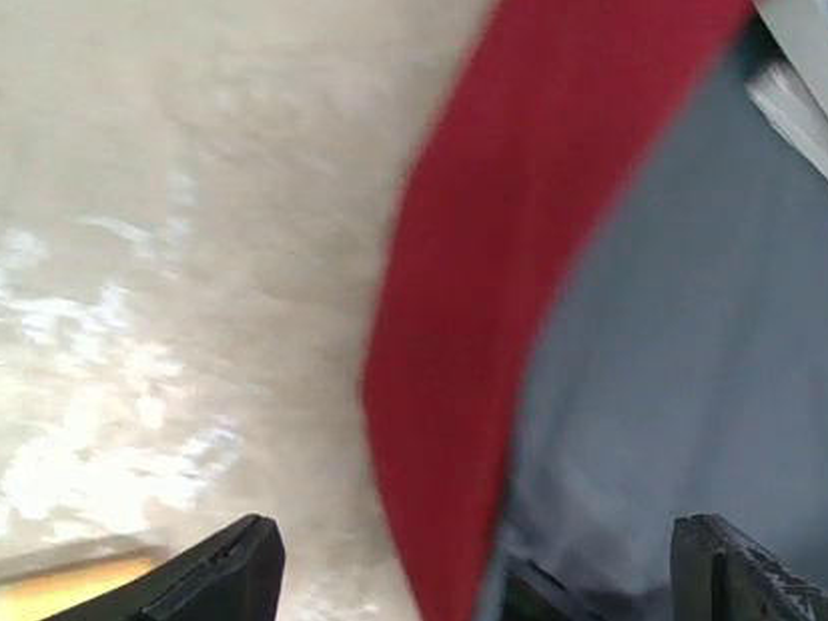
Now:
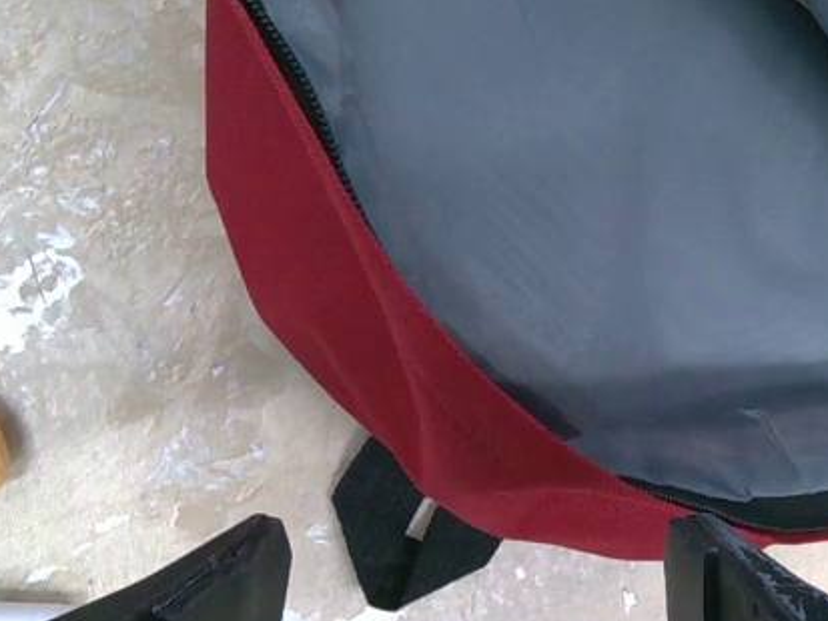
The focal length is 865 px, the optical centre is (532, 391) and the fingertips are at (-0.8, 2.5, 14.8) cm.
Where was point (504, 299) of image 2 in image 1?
[594, 497]
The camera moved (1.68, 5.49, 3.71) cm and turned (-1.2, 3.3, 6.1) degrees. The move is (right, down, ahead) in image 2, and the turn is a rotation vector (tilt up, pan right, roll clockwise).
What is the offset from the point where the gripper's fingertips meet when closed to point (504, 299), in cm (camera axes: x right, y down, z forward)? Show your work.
In image 1: (594, 497)
Lens distortion: small
With the camera's turn undone = (594, 497) rotated by (1.2, -3.3, -6.1) degrees = (554, 474)
Shift in y = 474 − 299 = 175 px
Pixels from centre = 474 − 391 = 83 px
Depth = (focal length × move down − pixels from centre × move ahead) ÷ shift = (865 × 5.49 − 83 × 3.71) ÷ 175 = (4748.85 − 307.93) ÷ 175 = 4440.92 ÷ 175 = 25.4 cm
Right of the camera = (x − centre x) × depth ÷ focal length = (504 − 532) × 25.4 ÷ 865 = -0.8 cm
Down from the camera = (y − centre y) × depth ÷ focal length = (299 − 391) × 25.4 ÷ 865 = -2.7 cm
Offset = (right, down, depth) − fingertips = (-0.8, -2.7, 25.4) − (-0.8, 2.5, 14.8) = (0.0, -5.2, 10.6) cm
If I closed now, would that point be between the fingertips? no
